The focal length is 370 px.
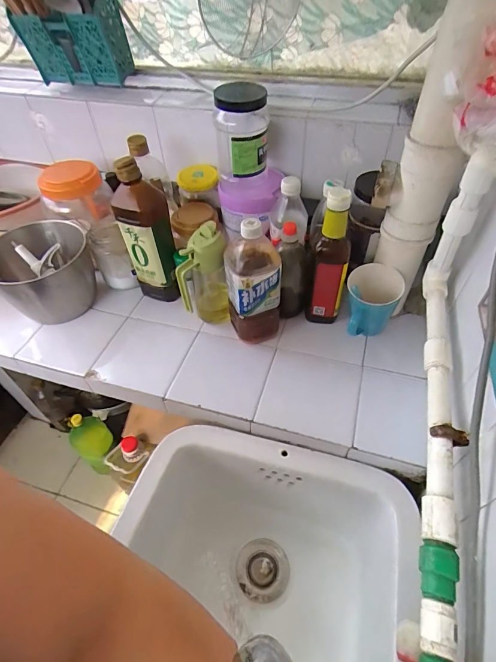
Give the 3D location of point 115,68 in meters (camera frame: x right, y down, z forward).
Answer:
(-0.258, -0.513, 0.718)

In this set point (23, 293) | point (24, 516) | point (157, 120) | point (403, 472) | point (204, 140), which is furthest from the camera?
point (204, 140)

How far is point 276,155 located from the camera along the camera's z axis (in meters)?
0.684

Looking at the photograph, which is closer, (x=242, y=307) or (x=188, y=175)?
(x=242, y=307)

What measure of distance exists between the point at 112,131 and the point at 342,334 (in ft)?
2.047

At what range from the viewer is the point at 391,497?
526 mm

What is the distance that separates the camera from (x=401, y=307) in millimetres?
705

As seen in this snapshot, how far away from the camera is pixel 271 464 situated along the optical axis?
0.564 meters

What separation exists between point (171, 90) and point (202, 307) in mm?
438

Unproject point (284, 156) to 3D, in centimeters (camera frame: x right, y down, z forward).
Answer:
(6.8, -32.5, 68.6)

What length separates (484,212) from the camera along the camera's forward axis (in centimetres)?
49.2

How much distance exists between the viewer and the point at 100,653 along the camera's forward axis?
22.4 centimetres

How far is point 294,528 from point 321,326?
0.363 meters

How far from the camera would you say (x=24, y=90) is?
2.741 ft

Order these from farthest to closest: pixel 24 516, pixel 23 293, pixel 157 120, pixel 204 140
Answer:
1. pixel 204 140
2. pixel 157 120
3. pixel 23 293
4. pixel 24 516

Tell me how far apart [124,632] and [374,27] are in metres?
0.831

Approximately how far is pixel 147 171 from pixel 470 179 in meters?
0.562

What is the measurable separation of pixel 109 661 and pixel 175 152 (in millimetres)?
824

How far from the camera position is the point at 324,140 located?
64.7 centimetres

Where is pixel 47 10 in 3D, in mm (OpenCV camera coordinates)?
(-382, -609, 699)

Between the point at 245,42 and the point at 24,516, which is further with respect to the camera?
the point at 245,42

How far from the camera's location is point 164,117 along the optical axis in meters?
0.697

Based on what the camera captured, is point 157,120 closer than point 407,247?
No
